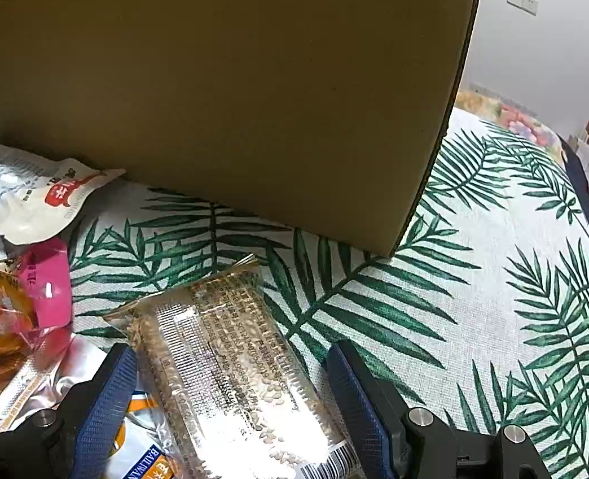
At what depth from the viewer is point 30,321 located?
0.100m

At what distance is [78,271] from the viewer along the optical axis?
0.453 feet

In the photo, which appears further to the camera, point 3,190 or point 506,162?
point 506,162

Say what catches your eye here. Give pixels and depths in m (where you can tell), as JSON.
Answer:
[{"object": "white pouch", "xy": [25, 196], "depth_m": 0.143}, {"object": "clear sesame-bar packet", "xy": [245, 405]}, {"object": "pink packet", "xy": [53, 292], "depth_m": 0.116}]

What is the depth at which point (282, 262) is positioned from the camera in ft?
0.505

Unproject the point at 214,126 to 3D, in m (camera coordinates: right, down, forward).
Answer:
(-0.032, -0.047, 0.136)

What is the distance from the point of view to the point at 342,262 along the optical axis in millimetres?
157

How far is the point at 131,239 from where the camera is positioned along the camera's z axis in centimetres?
15.4

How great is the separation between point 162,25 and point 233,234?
0.098 metres

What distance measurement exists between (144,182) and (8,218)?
0.079 meters

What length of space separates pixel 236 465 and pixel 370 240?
108mm

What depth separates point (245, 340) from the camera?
0.107 meters

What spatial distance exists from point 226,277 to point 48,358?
77mm

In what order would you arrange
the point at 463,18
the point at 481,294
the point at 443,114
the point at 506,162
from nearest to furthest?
the point at 463,18
the point at 443,114
the point at 481,294
the point at 506,162

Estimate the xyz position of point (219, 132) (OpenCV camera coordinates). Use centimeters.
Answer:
(-3.0, -4.5, 13.8)

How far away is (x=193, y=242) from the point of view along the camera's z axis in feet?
0.515

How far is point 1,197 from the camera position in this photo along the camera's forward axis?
139 millimetres
